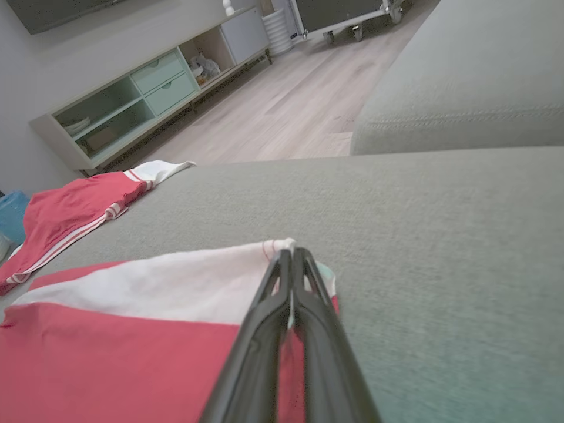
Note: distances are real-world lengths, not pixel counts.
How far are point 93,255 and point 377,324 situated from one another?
0.347 m

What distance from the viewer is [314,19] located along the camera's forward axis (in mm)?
2400

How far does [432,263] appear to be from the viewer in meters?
0.166

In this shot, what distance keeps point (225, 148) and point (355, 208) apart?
57.93 inches

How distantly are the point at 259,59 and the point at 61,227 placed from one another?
322.3cm

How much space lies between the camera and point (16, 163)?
5.814 ft

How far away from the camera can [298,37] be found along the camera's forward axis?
3372mm

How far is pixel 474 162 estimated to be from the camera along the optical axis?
9.46 inches

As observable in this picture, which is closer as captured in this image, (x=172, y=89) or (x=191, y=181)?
(x=191, y=181)

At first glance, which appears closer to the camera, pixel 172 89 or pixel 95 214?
pixel 95 214

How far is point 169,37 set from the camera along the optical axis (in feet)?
8.120

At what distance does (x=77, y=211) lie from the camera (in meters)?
0.435

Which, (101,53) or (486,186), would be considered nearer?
(486,186)

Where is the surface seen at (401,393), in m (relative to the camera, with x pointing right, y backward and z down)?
(0.053, -0.121, 0.081)

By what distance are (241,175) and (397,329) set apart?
11.52 inches

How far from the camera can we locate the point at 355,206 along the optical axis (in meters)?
0.237

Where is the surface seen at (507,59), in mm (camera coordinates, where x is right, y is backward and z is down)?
(305, -389, -207)
